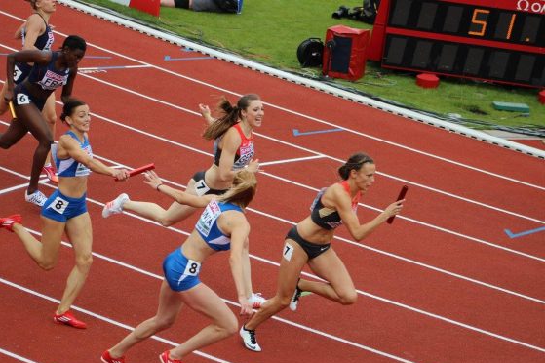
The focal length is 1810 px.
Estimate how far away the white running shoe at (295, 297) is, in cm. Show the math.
Edges: (299, 288), (291, 310)
Real span parallel to the image plane ≈ 22.6 cm
Span in pixels = √((299 - 291)² + (310 - 288)²) = 23 px
Distance from the camera = focal length × real span / span in pixels = 1810 × 22.6 / 23 = 1778.5 cm
